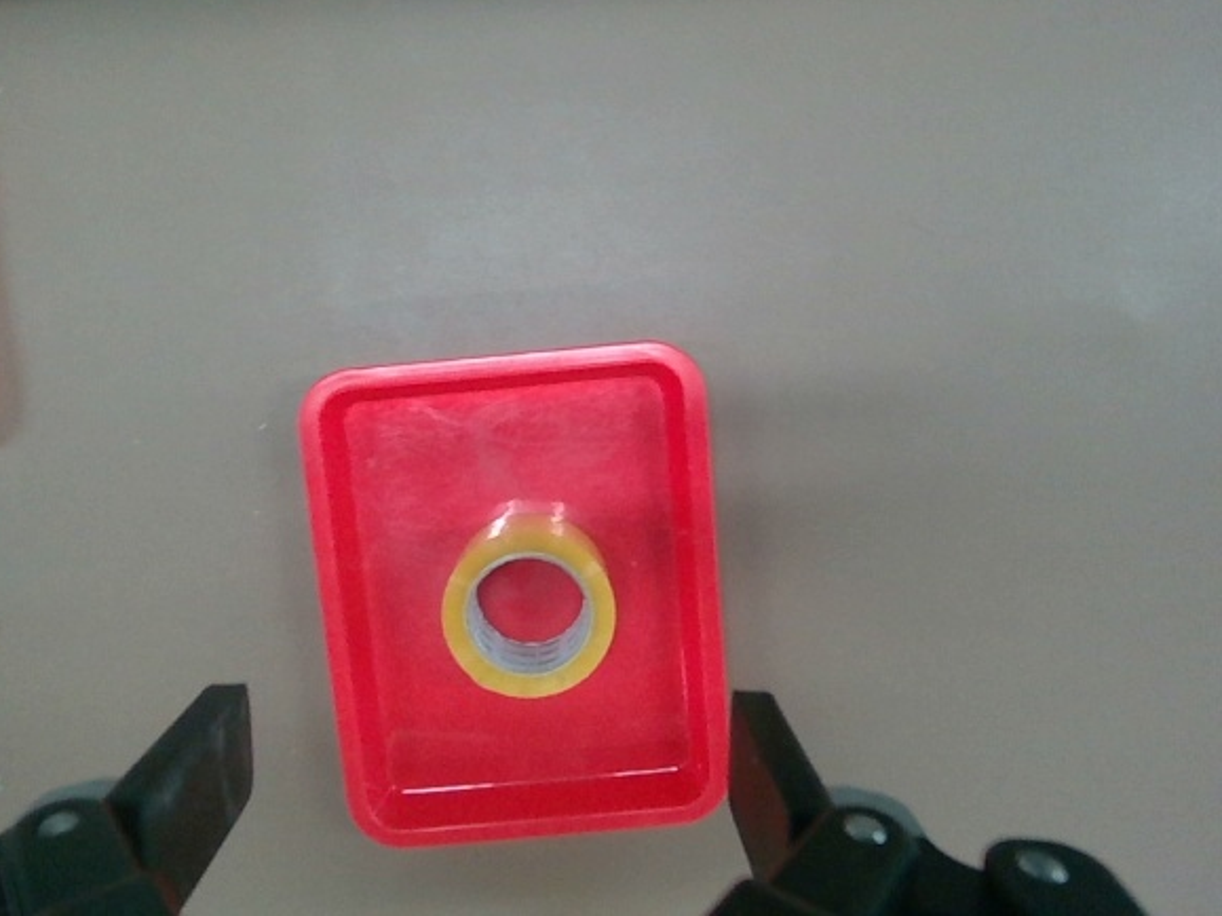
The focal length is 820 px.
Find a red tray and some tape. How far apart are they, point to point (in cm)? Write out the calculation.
Red tray: at (423, 452), depth ≈ 56.0 cm
Tape: at (511, 668), depth ≈ 53.2 cm
Gap across the image ≈ 15.2 cm
Depth gap = 56.0 − 53.2 = 2.8 cm
Total distance = √(gap across the image² + depth gap²) = √(15.2² + 2.8²) = 15.5 cm
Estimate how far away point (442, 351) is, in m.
0.55
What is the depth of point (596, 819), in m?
0.56
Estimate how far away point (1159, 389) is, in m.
0.56
